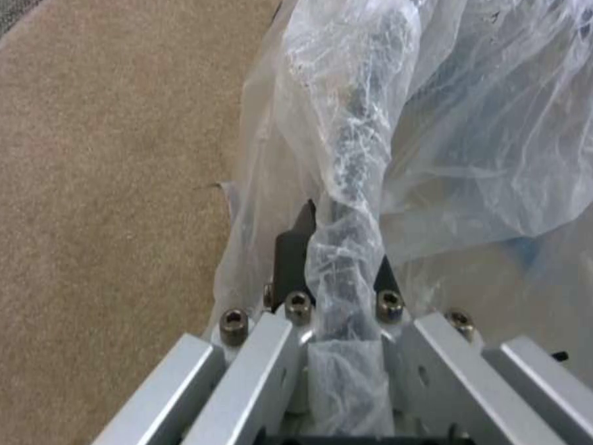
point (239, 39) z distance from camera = 16.8 inches.
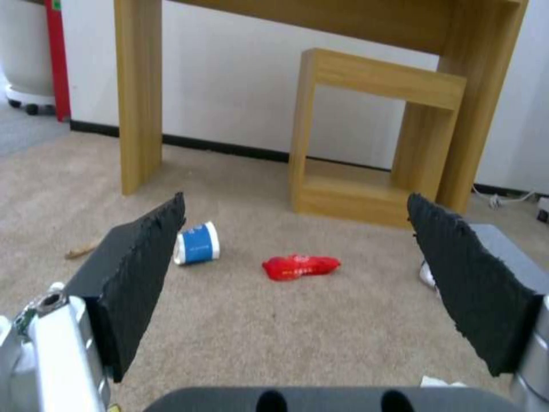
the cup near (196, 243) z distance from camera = 29.0 inches.
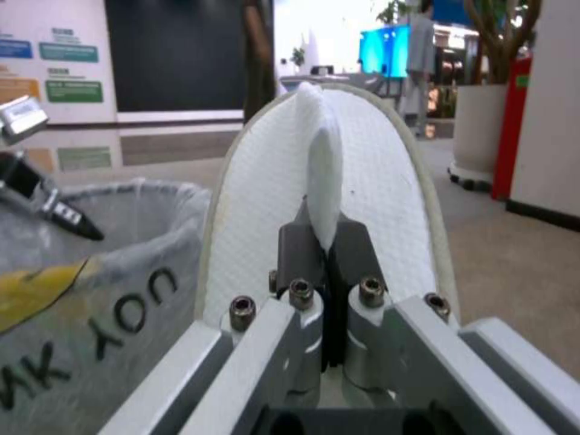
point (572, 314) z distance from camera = 26.9 inches.
